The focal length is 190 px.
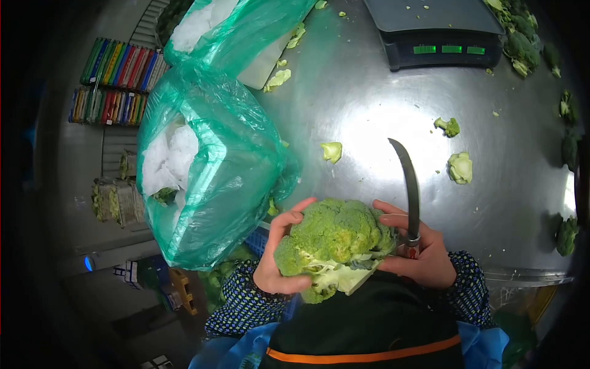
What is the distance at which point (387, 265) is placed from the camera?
0.585 feet

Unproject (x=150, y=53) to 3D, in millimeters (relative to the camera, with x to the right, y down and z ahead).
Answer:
(-2136, -1824, 1503)

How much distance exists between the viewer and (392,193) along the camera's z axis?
39.6cm

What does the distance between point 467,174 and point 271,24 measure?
0.62 metres

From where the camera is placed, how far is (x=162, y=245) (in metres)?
0.41

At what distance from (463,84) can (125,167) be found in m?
4.00

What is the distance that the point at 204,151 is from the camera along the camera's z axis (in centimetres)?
33.4

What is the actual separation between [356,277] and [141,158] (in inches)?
29.50

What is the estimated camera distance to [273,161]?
1.495 ft

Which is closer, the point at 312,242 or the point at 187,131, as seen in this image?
the point at 312,242

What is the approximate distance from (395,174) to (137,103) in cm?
307.7

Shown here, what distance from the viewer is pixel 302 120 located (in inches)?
19.81

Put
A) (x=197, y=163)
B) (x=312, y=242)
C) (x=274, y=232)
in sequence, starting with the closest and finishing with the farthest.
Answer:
(x=312, y=242) → (x=274, y=232) → (x=197, y=163)

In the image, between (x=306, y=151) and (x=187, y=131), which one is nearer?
(x=187, y=131)

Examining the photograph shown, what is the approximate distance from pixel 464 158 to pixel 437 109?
0.432 feet

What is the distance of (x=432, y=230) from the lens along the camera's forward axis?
0.569 feet

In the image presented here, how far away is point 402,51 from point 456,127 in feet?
0.67

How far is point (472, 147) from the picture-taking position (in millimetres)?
297

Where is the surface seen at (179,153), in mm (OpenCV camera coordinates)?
(-309, -72, 397)

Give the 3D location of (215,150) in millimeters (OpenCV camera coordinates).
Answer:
(-164, -60, 325)

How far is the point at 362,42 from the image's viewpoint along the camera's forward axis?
0.40 metres

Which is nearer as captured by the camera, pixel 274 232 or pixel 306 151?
pixel 274 232

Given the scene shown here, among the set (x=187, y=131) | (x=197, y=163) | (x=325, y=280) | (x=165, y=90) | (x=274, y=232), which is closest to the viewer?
(x=325, y=280)
